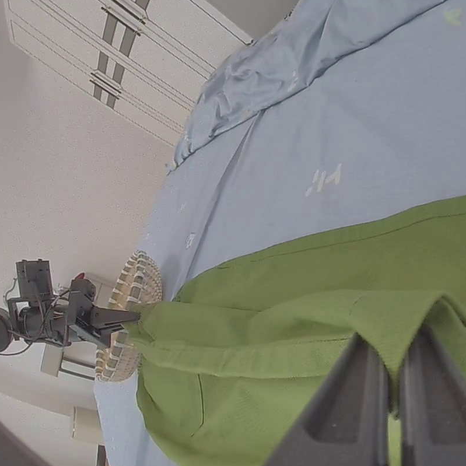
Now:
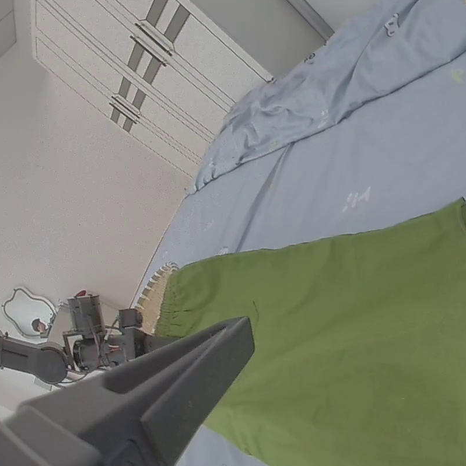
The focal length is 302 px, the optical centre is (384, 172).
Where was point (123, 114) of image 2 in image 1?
[105, 90]
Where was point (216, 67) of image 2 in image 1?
[192, 33]
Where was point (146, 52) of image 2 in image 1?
[119, 23]
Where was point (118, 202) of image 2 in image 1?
[108, 181]
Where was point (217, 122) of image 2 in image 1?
[197, 91]
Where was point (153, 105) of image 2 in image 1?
[133, 78]
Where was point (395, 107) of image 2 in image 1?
[374, 60]
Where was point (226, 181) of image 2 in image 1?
[201, 156]
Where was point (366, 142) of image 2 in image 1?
[338, 106]
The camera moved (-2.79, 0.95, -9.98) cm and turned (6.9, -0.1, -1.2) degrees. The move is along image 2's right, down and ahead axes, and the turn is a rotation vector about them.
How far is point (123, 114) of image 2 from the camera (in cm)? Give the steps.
Match in image 1: (105, 90)
Lens distortion: too large to triangulate
Depth by eye ≈ 172.0 cm
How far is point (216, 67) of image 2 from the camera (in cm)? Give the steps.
Match in image 1: (192, 33)
Lens distortion: too large to triangulate
Depth by eye ≈ 129.2 cm
